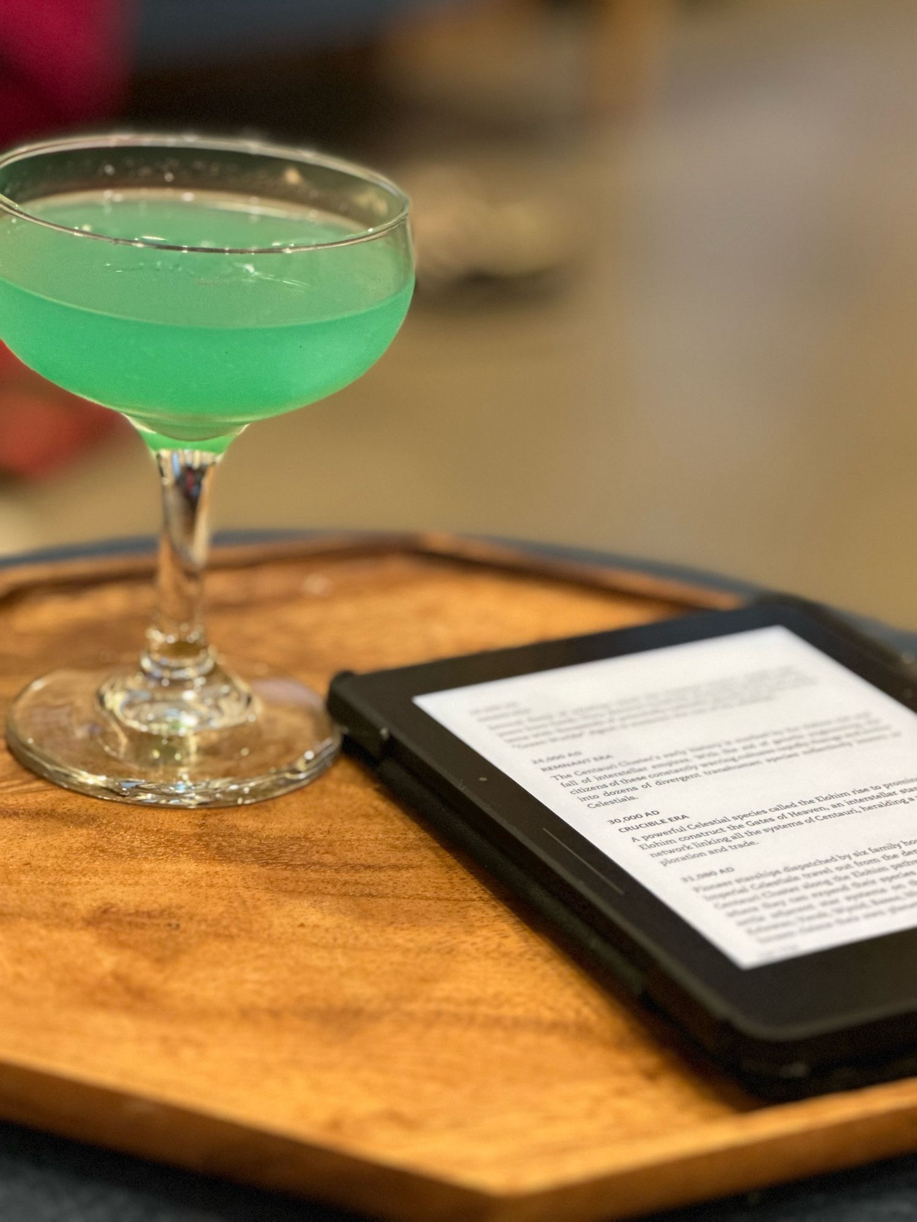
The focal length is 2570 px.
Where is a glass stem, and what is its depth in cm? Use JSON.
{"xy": [182, 569], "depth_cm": 56.7}
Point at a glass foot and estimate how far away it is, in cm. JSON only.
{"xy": [165, 760], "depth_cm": 54.4}
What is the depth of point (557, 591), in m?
0.65
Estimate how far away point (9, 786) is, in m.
0.54
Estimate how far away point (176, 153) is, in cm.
56.6
